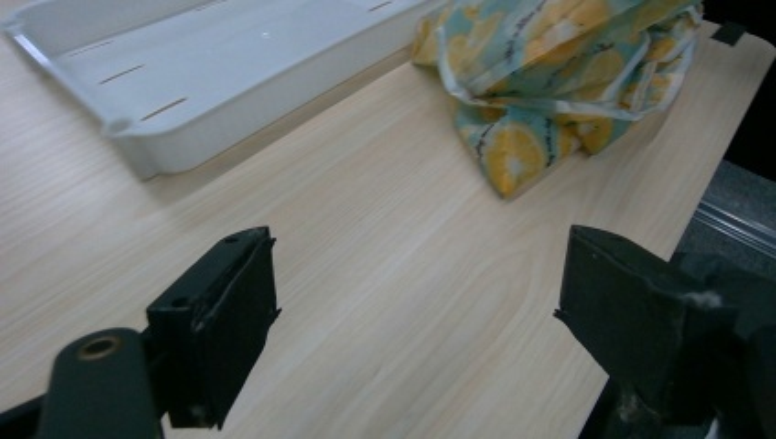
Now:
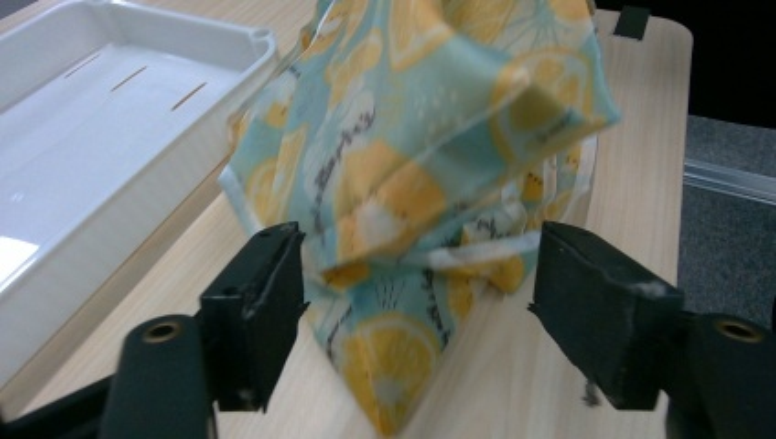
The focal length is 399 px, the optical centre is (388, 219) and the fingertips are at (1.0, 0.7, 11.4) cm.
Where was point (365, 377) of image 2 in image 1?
[502, 154]
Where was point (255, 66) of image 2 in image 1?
out of view
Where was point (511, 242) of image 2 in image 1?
[608, 110]
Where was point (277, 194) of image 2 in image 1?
[474, 45]
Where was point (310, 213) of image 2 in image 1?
[506, 44]
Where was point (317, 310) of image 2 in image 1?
[469, 128]
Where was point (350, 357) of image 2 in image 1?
[497, 142]
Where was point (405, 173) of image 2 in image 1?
[591, 1]
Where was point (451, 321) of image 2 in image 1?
[556, 151]
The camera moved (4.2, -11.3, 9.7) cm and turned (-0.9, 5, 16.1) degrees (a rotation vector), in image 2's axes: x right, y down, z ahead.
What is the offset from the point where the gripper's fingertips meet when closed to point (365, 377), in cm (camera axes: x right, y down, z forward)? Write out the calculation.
Same point in image 1: (502, 154)
Lens distortion: small
Without the rotation = (502, 154) rotated by (0.9, -5, -16.1) degrees = (443, 125)
Parallax in y = 125 - 377 = -252 px
Pixels from centre = 125 - 219 = -94 px
Depth = (focal length * move down - pixels from centre * move ahead) / parallax = (399 * (-11.3) - (-94) * 9.7) / (-252) = (-4508.7 - (-911.8)) / (-252) = -3596.9 / (-252) = 14.3 cm
Right of the camera = (x - centre x) * depth / focal length = (365 - 388) * 14.3 / 399 = -0.8 cm
Down from the camera = (y - centre y) * depth / focal length = (377 - 219) * 14.3 / 399 = 5.7 cm
From the fingertips = (right, down, depth) - fingertips = (-0.8, 5.7, 14.3) - (1.0, 0.7, 11.4) = (-1.8, 5.0, 2.9) cm
Would closing now pinch that exact spot? no
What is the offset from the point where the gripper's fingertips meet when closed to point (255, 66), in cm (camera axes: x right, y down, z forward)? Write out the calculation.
Same point in image 1: out of view, so can't triangulate
Depth: about 23.5 cm
Right of the camera = (x - centre x) * depth / focal length = (255 - 388) * 23.5 / 399 = -7.8 cm
Down from the camera = (y - centre y) * depth / focal length = (66 - 219) * 23.5 / 399 = -9.0 cm
From the fingertips = (right, down, depth) - fingertips = (-7.8, -9.0, 23.5) - (1.0, 0.7, 11.4) = (-8.8, -9.7, 12.1) cm
Would closing now pinch that exact spot? no
